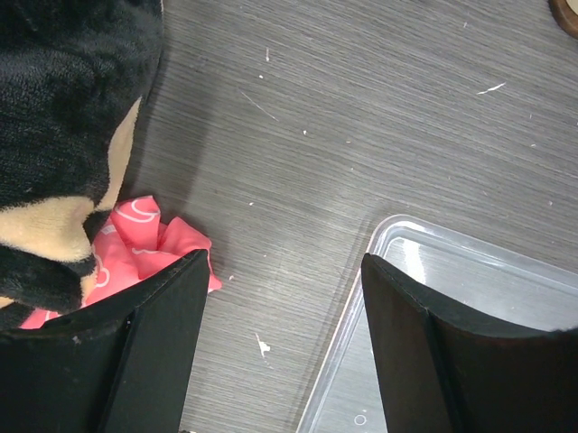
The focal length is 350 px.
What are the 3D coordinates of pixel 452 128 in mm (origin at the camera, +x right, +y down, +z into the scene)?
(136, -75, 294)

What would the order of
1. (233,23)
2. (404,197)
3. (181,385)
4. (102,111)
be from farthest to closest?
(404,197) > (233,23) > (102,111) > (181,385)

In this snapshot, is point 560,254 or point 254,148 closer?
point 254,148

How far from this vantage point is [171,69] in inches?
10.88

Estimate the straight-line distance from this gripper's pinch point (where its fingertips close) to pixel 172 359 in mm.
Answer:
61

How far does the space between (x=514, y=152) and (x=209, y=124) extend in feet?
0.84

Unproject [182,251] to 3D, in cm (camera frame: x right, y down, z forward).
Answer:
(-7.8, 2.5, 26.0)

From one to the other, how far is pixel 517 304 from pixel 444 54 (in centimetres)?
23.0

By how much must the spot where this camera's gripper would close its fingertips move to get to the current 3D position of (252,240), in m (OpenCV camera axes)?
(-0.029, 0.002, 0.149)

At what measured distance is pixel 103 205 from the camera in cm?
21.4

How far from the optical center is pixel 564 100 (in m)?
0.30

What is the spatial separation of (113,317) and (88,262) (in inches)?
5.78

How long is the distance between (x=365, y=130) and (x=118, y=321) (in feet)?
0.84

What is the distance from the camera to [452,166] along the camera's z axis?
0.980 feet

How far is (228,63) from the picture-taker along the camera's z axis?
278 mm

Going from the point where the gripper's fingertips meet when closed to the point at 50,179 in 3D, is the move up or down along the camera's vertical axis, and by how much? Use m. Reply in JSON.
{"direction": "up", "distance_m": 0.034}

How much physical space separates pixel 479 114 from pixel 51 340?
32.7 centimetres

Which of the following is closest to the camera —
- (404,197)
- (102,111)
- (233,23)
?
(102,111)

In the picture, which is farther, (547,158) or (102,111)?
(547,158)

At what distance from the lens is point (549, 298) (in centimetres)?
32.0

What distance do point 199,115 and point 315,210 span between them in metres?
0.12

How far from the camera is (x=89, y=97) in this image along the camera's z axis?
0.568 ft

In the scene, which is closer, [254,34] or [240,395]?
[254,34]

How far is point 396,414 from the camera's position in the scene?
10.1 cm

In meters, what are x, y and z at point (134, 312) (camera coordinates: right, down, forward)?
(-0.036, 0.022, 0.082)

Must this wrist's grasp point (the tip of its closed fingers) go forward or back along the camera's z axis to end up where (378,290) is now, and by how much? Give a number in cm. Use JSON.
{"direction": "back", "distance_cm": 2.9}

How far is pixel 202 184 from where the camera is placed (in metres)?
0.29
